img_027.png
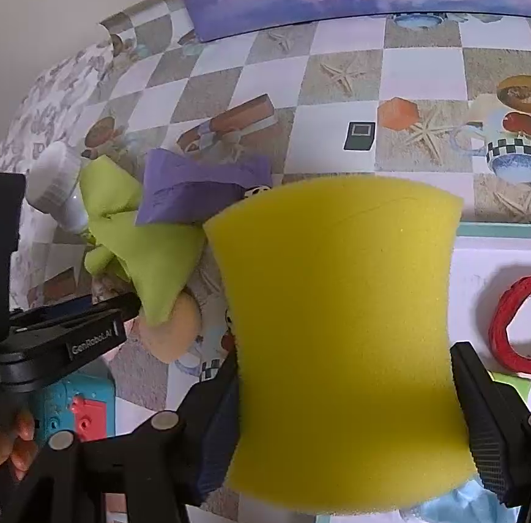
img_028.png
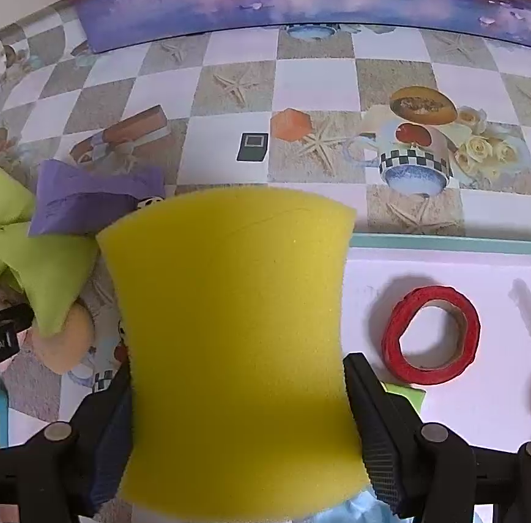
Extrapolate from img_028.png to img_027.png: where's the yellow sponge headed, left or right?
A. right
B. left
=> A
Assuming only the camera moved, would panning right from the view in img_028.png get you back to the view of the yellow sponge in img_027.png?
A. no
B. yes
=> A
